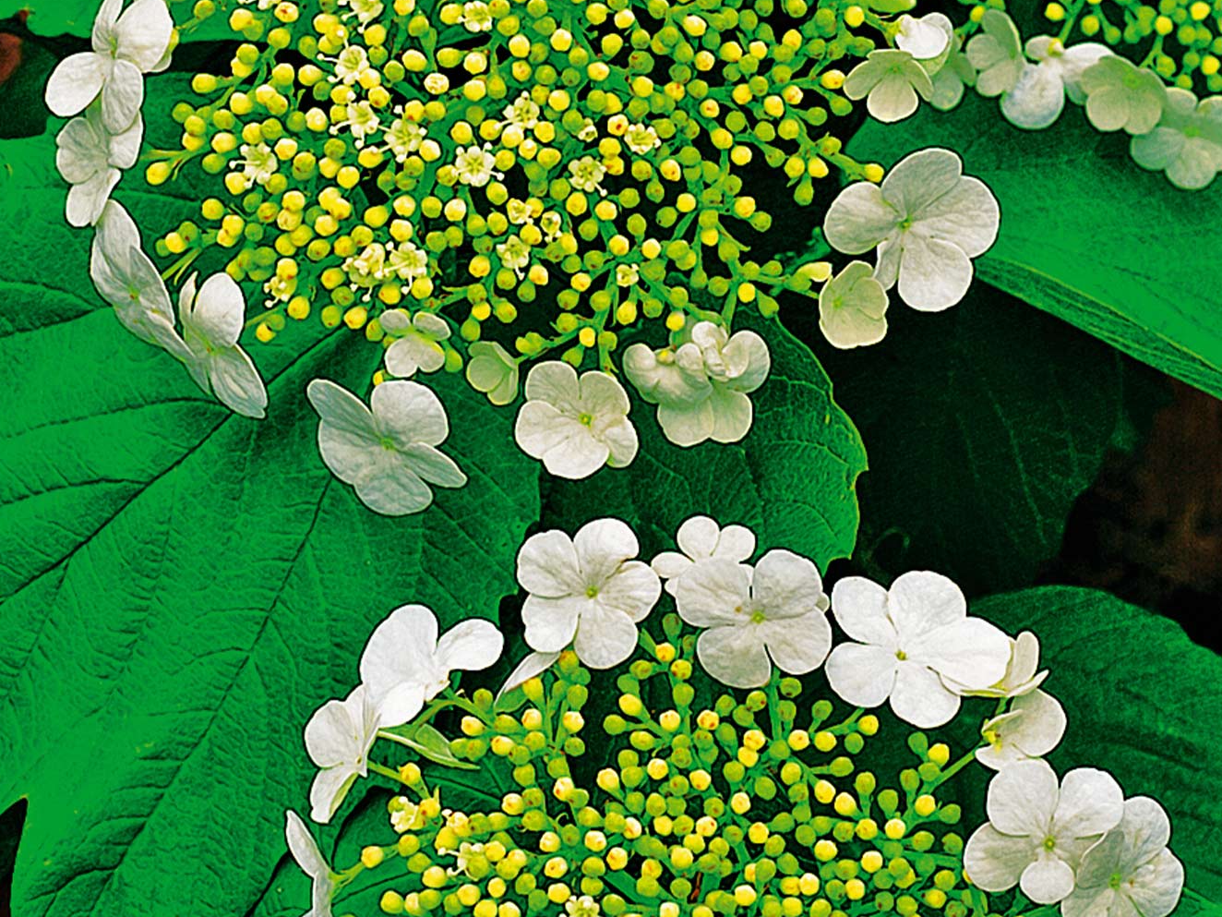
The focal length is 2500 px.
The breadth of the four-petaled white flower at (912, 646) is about 0.019 m.
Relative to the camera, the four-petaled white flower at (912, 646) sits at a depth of 0.272 m.
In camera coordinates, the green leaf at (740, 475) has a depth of 0.292 m.
